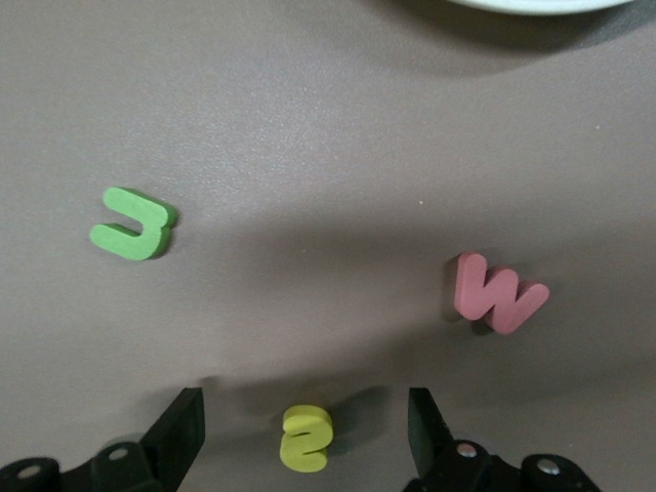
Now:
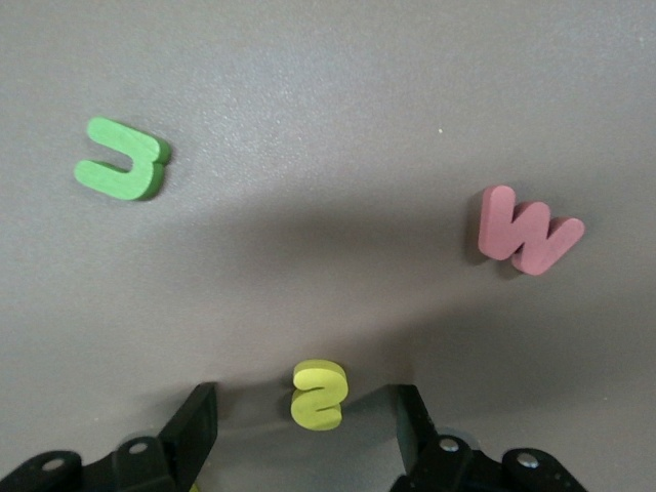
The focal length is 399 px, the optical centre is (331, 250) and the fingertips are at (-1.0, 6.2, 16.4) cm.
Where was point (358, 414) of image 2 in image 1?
[342, 456]
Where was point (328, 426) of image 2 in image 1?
[313, 469]
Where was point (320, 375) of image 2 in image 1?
[307, 422]
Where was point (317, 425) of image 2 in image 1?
[303, 467]
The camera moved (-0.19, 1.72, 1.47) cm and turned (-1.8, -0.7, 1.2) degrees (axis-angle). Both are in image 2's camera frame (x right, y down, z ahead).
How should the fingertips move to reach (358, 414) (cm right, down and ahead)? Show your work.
Same point in image 1: (342, 456)
Lens distortion: small
With the camera's turn undone = (342, 456) rotated by (1.8, 0.7, -1.2) degrees = (351, 440)
Disparity in y = 440 - 414 = 26 px
Pixels from centre = 440 - 250 = 190 px
Depth = (focal length * move down - pixels from centre * move ahead) / disparity = (399 * 1.72 - 190 * 1.47) / 26 = (686.28 - 279.3) / 26 = 406.98 / 26 = 15.7 cm
Right of the camera = (x - centre x) * depth / focal length = (358 - 331) * 15.7 / 399 = 1.1 cm
Down from the camera = (y - centre y) * depth / focal length = (414 - 250) * 15.7 / 399 = 6.5 cm
Offset = (right, down, depth) - fingertips = (1.1, 6.5, 15.7) - (-1.0, 6.2, 16.4) = (2.1, 0.3, -0.7) cm
Would closing now pinch that exact spot? maybe
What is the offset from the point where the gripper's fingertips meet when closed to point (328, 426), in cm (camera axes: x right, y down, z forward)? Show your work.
Same point in image 1: (313, 469)
Lens distortion: small
With the camera's turn undone = (313, 469) rotated by (1.8, 0.7, -1.2) degrees = (323, 453)
Disparity in y = 453 - 426 = 27 px
Pixels from centre = 453 - 250 = 203 px
Depth = (focal length * move down - pixels from centre * move ahead) / disparity = (399 * 1.72 - 203 * 1.47) / 27 = (686.28 - 298.41) / 27 = 387.87 / 27 = 14.4 cm
Right of the camera = (x - centre x) * depth / focal length = (328 - 331) * 14.4 / 399 = -0.1 cm
Down from the camera = (y - centre y) * depth / focal length = (426 - 250) * 14.4 / 399 = 6.4 cm
Offset = (right, down, depth) - fingertips = (-0.1, 6.4, 14.4) - (-1.0, 6.2, 16.4) = (0.9, 0.2, -2.0) cm
Would closing now pinch that exact spot? yes
